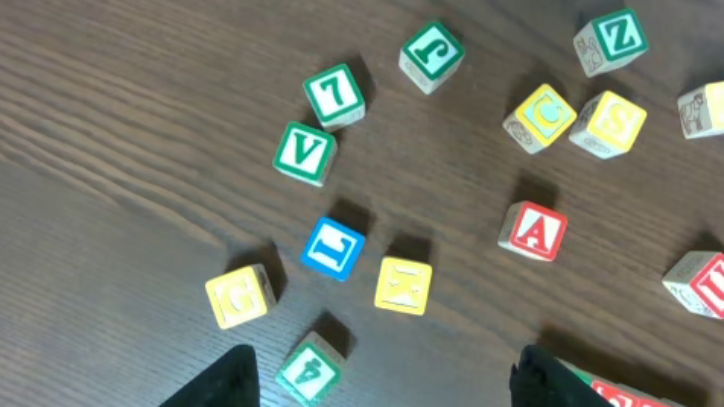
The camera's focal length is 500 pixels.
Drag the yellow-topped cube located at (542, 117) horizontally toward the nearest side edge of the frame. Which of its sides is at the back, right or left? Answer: Left
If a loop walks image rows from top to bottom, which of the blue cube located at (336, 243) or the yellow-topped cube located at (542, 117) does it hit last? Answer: The blue cube
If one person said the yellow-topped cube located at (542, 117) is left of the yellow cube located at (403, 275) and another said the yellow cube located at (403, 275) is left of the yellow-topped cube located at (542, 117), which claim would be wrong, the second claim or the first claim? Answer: The first claim
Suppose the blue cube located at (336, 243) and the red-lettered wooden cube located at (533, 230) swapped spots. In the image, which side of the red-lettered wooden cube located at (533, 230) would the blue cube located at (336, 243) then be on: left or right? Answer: Right
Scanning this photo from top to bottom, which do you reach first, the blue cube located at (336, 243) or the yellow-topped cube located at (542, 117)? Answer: The yellow-topped cube
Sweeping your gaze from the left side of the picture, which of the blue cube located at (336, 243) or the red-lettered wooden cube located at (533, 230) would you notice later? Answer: The red-lettered wooden cube
